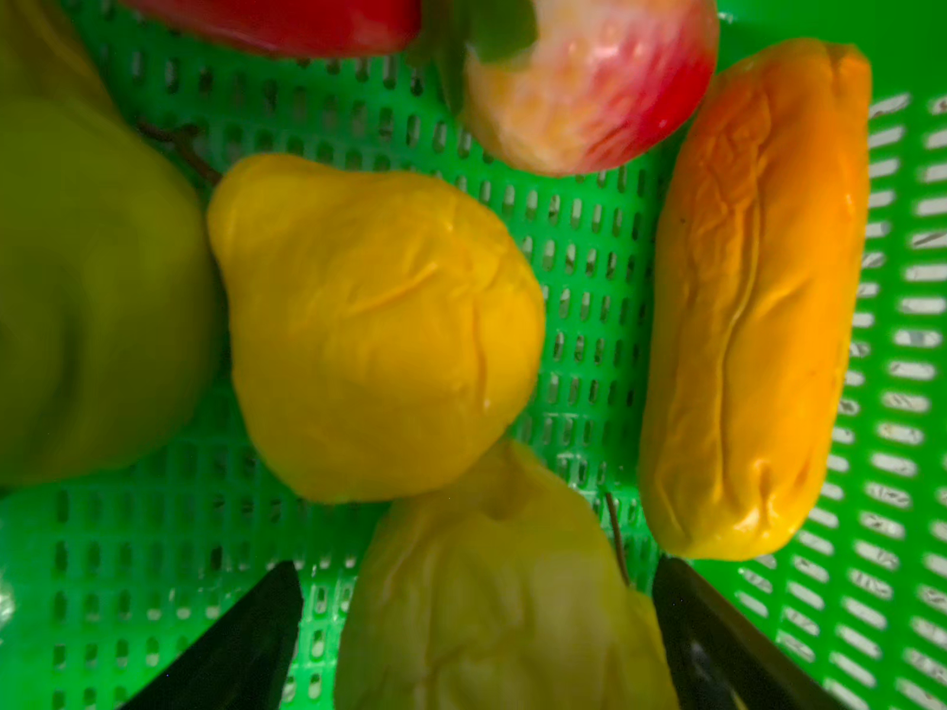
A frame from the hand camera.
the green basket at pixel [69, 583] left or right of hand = Left
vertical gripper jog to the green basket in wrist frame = Up 0.001 m
